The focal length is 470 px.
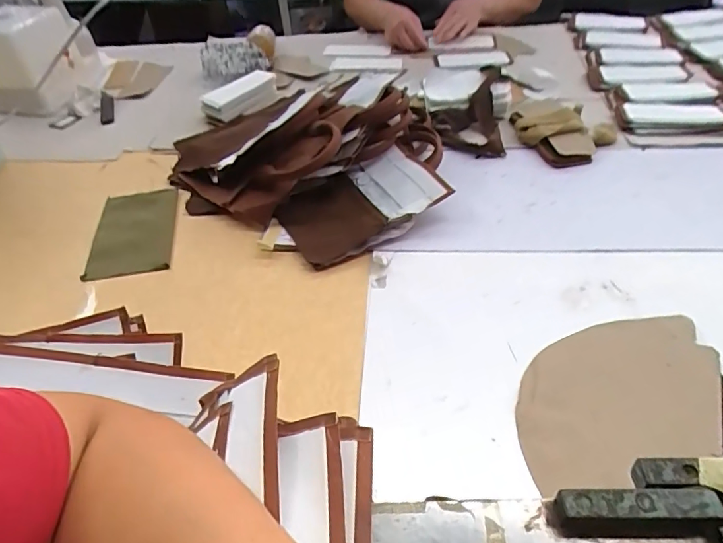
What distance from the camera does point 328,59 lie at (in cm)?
100.1

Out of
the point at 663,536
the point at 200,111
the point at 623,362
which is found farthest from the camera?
the point at 200,111

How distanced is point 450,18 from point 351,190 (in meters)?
0.524

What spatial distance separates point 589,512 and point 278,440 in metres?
0.178

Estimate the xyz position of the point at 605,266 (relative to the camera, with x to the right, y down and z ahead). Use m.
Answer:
(0.294, -0.006, 0.567)

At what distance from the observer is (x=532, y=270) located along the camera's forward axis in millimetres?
565

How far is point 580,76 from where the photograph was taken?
857 mm

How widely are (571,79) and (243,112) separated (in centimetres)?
59.8

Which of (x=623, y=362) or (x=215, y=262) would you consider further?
(x=215, y=262)

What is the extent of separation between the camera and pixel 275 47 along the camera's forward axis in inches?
43.02

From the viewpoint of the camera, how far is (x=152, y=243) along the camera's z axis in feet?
2.137

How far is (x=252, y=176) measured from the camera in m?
0.660

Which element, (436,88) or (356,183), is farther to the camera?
(436,88)

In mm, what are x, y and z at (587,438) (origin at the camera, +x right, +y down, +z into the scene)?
(201, 148, 419)

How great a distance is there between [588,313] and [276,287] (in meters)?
0.360

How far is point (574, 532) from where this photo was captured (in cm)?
24.8

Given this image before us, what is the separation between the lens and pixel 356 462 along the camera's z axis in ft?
0.923

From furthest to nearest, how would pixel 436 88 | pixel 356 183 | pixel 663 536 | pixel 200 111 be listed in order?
1. pixel 200 111
2. pixel 436 88
3. pixel 356 183
4. pixel 663 536

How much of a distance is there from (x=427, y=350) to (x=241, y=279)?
255mm

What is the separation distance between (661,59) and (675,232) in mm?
497

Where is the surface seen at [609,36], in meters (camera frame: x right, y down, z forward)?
(0.508, -0.481, 0.968)

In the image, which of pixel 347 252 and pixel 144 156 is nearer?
pixel 347 252

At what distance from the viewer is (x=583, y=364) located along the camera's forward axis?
1.510 ft
